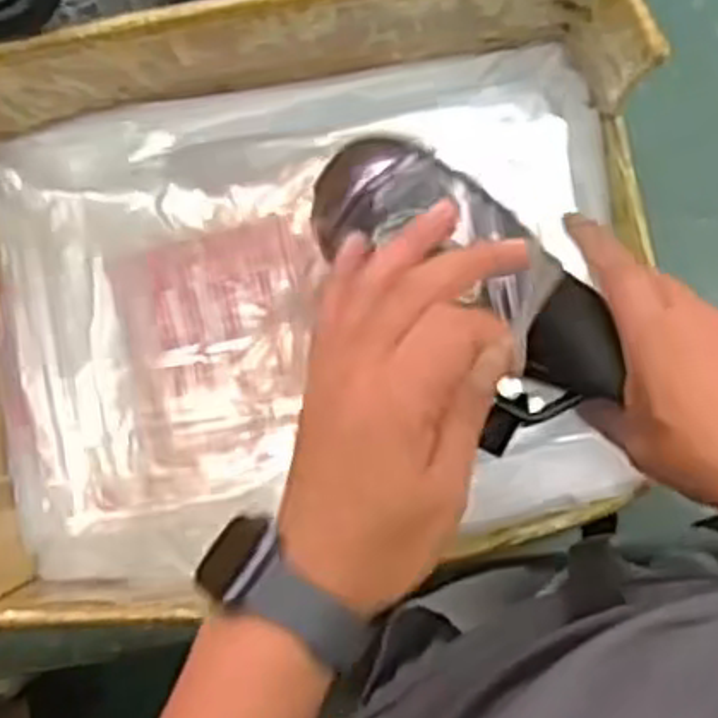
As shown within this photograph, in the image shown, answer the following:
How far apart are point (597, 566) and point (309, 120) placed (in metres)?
0.34

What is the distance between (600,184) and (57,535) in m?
0.41

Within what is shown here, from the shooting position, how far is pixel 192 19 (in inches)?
22.02

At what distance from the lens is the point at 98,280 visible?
2.376ft

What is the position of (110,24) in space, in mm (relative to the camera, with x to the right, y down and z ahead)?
(-125, -168, 553)

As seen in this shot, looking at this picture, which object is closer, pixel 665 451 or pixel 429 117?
pixel 665 451

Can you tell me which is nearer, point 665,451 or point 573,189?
point 665,451

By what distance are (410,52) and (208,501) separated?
0.31 meters

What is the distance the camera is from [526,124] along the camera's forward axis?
2.362 ft

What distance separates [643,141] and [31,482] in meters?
0.47

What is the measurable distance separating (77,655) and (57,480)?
131mm

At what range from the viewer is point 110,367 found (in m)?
0.73

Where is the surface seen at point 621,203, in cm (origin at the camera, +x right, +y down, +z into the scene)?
(16.0, -9.6, 69.1)

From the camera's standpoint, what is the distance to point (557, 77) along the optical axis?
705 mm

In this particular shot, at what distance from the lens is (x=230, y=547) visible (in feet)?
1.56

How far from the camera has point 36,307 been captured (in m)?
0.72

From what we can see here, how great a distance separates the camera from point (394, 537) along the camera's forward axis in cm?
44.6

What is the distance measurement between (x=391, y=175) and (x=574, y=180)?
0.757 ft

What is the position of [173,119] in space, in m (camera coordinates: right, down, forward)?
(-0.119, -0.155, 0.712)

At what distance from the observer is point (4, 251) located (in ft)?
2.32
